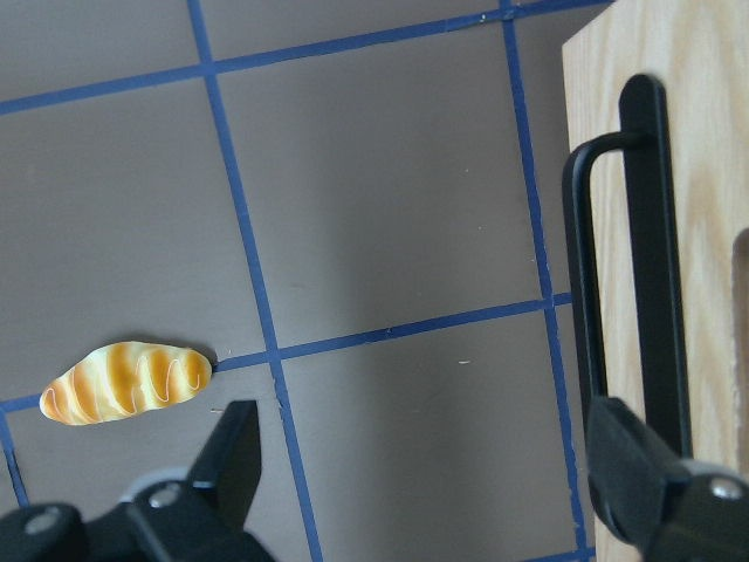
Wrist-cam up/down from the gripper's centerline toward the handle	Up.
the handle forward offset from fingertips along the tool axis	12 cm.
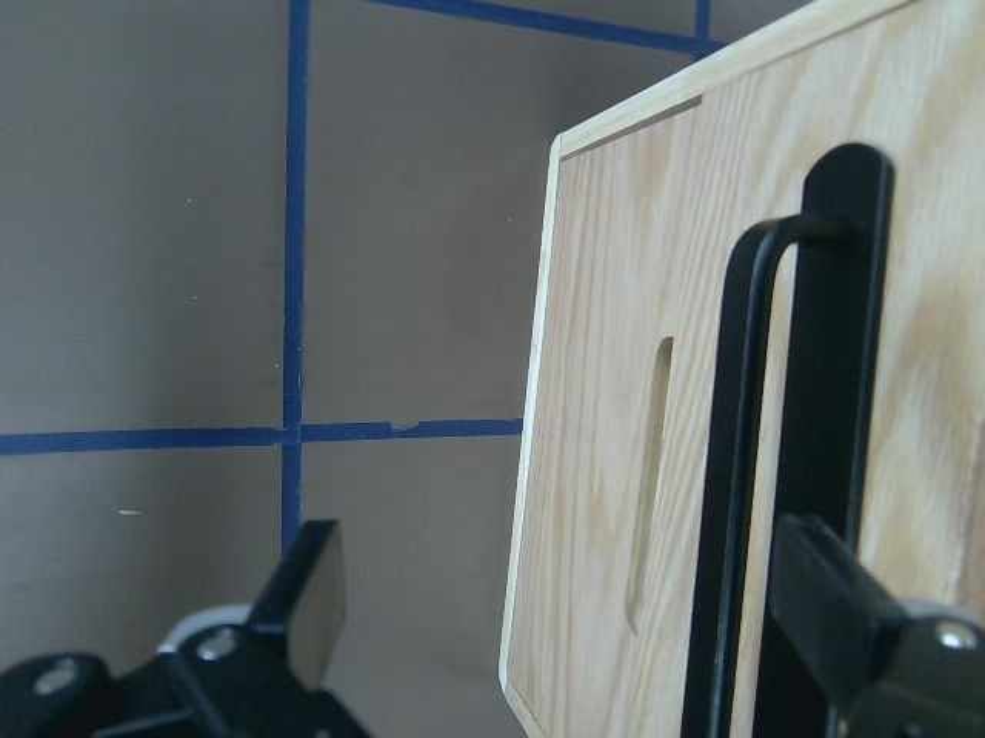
Wrist-cam up/down from the gripper's centerline toward the handle at column 839, row 229	Up.
the handle at column 839, row 229 forward offset from fingertips along the tool axis	5 cm.
